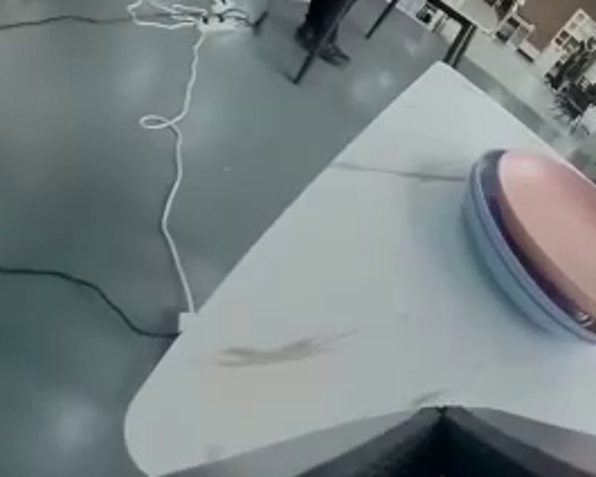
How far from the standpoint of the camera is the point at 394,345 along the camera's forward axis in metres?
0.21

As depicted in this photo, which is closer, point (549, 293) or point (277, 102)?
point (549, 293)

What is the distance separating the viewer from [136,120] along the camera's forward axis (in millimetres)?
1301

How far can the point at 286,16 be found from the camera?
224.3 cm

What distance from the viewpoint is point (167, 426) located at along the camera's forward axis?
16.0 centimetres

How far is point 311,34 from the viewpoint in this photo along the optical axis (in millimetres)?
2019

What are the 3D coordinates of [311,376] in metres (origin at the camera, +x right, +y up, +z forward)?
(0.004, -0.077, 0.189)

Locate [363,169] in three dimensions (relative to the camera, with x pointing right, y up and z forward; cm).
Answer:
(5.7, 6.3, 30.5)

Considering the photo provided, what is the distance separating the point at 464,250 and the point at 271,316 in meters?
0.18

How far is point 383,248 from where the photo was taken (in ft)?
0.85

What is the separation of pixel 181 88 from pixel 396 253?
149.9 cm

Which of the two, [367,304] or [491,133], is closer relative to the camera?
[367,304]

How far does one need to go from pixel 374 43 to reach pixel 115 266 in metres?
2.45

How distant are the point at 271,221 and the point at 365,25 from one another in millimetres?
2372

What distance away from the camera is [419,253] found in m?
0.27

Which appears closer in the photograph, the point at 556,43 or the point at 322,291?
the point at 322,291

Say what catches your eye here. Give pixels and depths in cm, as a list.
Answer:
- blue plate (534, 291): 22.2 cm

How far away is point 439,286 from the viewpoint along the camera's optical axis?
25.1 centimetres
